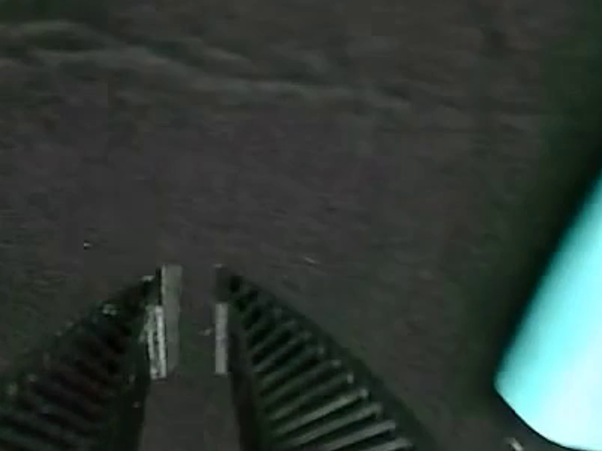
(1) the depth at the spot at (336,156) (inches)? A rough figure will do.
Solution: 7 in.
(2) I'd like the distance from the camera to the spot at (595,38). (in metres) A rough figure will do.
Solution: 0.16 m.
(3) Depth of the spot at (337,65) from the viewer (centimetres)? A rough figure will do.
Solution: 16 cm.
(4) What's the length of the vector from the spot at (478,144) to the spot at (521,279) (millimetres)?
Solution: 43 mm.
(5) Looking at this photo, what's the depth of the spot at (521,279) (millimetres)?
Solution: 190 mm.
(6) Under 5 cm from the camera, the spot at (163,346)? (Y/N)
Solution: N.
